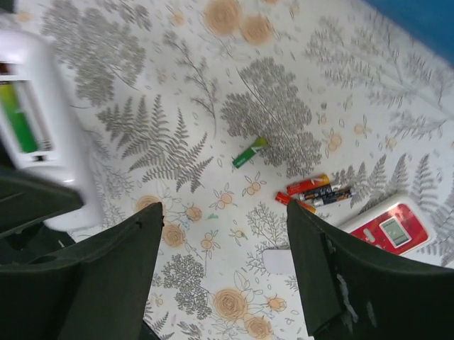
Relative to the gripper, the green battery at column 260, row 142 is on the right.
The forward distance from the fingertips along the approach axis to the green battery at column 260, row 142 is 5 inches.
